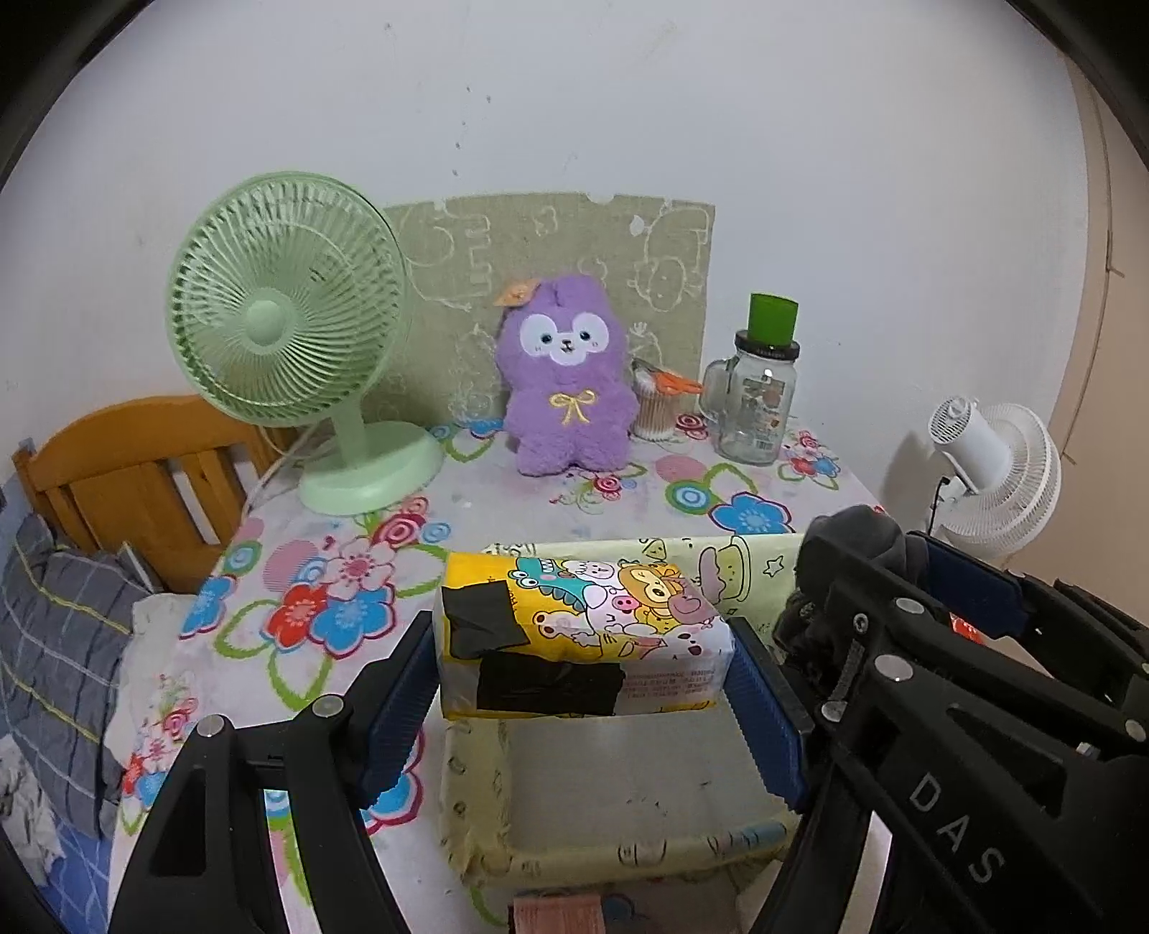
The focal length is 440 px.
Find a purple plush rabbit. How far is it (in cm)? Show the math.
Pixel: (560, 355)
Opposite edges: (509, 383), (623, 368)
Size in the image = sqrt((623 - 509)^2 + (383 - 368)^2) = 115 px
Actual size ≈ 11.8 cm
Depth = focal length * actual size / size in the image = 440 * 11.8 / 115 = 45.1 cm
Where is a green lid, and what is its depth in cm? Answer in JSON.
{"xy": [772, 316], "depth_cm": 38.5}
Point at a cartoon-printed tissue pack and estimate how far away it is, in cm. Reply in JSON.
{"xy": [528, 634], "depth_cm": 9.6}
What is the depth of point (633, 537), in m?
0.379
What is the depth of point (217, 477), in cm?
50.6
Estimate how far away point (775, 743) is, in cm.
6.8
